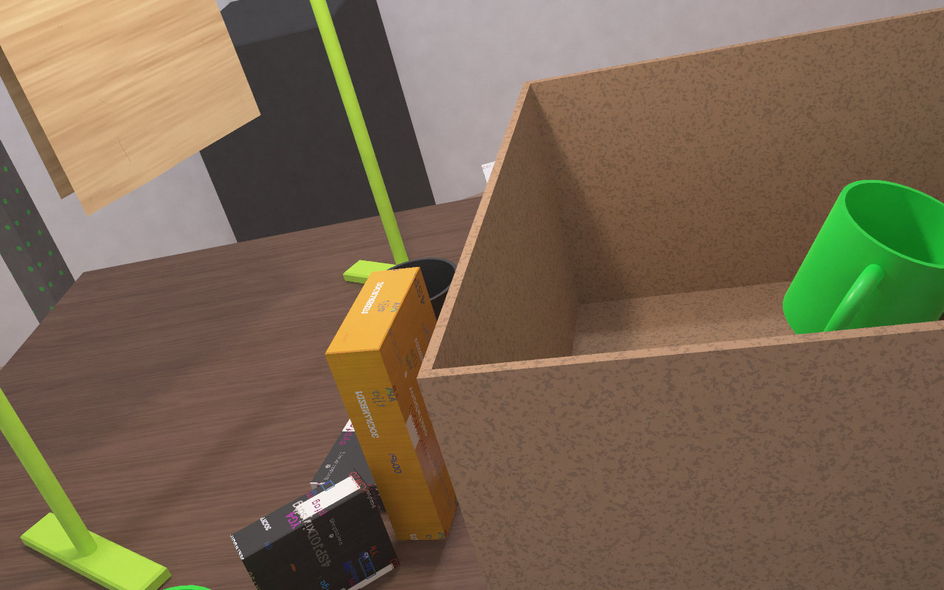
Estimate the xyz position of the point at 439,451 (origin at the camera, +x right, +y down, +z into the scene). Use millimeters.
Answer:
(-23, 111, 668)

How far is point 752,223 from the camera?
2.641 feet

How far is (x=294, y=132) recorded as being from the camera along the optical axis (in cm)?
224.3

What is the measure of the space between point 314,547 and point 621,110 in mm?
416

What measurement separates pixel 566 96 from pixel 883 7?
325.2 centimetres

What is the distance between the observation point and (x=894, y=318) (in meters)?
0.521

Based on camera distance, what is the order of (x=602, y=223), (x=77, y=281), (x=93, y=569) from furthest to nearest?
(x=77, y=281) → (x=602, y=223) → (x=93, y=569)

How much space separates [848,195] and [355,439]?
0.405 meters

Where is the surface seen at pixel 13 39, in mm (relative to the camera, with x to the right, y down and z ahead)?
(-305, -170, 631)

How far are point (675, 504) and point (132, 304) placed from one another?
0.835 m

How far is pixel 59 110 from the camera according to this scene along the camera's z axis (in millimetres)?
661

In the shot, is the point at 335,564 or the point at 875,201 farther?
the point at 335,564

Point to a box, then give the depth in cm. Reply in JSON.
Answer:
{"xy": [319, 540], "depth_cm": 61.4}

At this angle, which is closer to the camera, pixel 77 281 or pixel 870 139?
pixel 870 139

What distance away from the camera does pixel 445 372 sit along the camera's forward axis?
447mm

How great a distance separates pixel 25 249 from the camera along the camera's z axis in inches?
70.55

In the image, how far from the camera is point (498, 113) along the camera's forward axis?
128.26 inches

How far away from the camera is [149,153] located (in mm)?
719
